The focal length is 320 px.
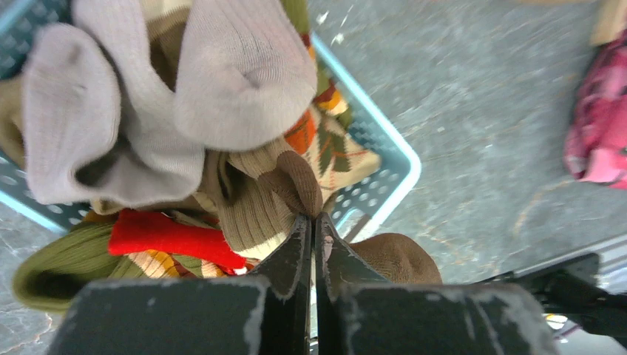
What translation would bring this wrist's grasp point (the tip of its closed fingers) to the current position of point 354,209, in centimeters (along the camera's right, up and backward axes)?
(3.5, -1.0, -14.9)

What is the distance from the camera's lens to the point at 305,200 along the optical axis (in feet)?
0.436

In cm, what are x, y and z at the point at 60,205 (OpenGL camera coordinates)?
(-17.2, -1.8, -21.1)

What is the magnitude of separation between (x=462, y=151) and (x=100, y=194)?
0.371 meters

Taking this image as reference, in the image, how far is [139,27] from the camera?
156mm

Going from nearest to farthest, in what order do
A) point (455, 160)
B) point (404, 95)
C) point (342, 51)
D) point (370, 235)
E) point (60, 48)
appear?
point (60, 48), point (370, 235), point (342, 51), point (404, 95), point (455, 160)

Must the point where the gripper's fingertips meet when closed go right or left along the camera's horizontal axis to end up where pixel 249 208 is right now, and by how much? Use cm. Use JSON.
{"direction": "left", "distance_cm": 3.5}

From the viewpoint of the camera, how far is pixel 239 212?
0.577ft

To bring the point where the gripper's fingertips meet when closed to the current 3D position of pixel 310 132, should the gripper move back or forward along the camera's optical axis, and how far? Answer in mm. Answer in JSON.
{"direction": "forward", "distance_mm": 79}

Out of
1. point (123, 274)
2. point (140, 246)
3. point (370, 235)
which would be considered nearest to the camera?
point (140, 246)

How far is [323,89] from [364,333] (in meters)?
0.220

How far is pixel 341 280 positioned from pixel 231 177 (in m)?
0.125

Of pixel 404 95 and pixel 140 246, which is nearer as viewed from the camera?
pixel 140 246

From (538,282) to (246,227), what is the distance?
1.635 ft

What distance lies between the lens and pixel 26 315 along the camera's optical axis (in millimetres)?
279

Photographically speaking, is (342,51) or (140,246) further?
(342,51)

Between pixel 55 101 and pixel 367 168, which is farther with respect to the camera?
pixel 367 168

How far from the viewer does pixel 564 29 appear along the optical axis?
1.318ft

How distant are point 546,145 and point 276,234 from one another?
1.445 feet

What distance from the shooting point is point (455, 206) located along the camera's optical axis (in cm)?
40.6

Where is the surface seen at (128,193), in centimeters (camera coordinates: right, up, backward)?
(-9.8, -0.8, -16.3)

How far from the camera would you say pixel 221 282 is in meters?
0.033

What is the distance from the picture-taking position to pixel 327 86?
0.785 ft

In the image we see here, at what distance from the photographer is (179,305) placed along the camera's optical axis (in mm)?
32

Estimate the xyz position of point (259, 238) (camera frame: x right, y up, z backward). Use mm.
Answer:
(-30, -30, -161)

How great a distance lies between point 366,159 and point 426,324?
25.3 centimetres

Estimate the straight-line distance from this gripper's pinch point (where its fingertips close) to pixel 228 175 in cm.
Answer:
6.4
